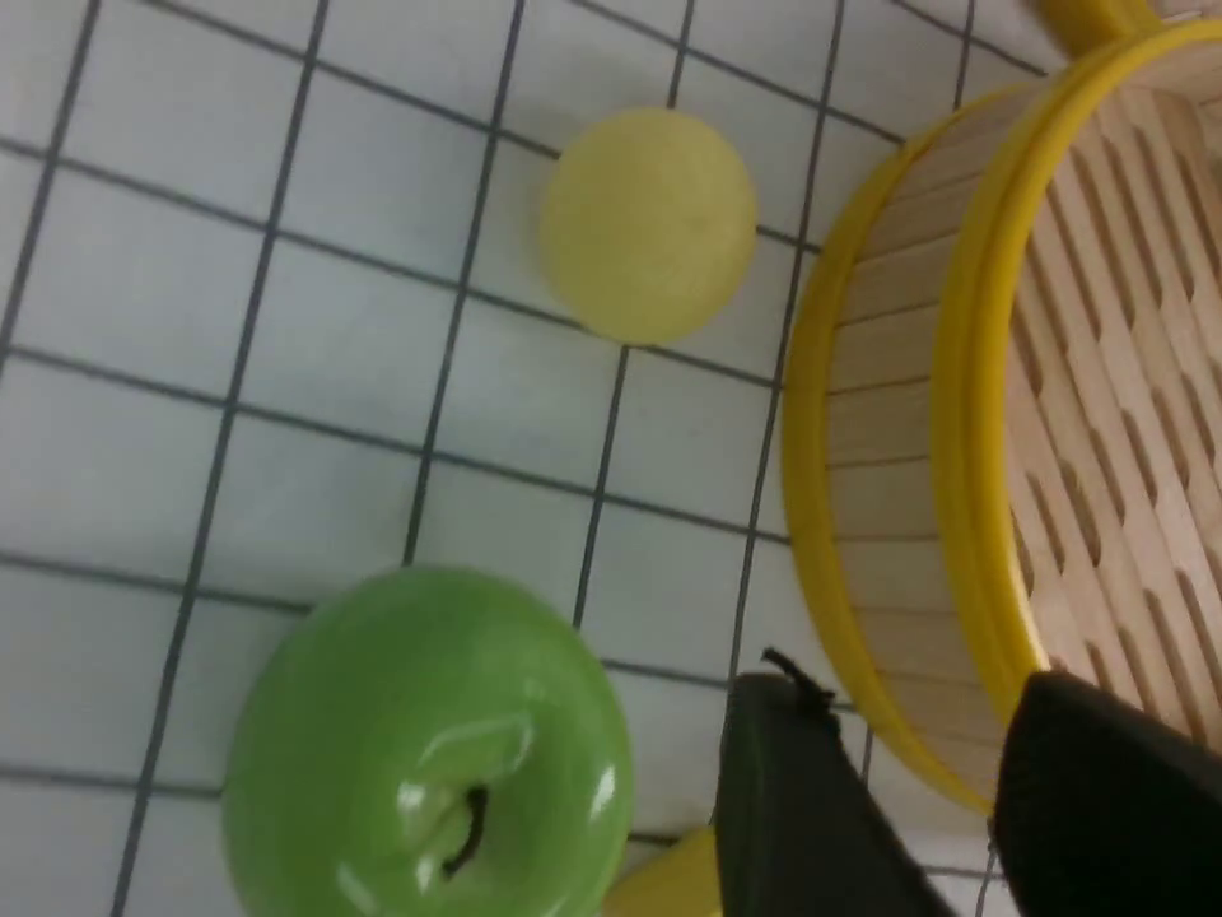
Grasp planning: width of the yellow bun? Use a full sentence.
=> Side to side, the width of the yellow bun is about 5.6 cm.
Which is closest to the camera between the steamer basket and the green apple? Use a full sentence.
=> In the depth comparison of the steamer basket and the green apple, the closer one is the green apple.
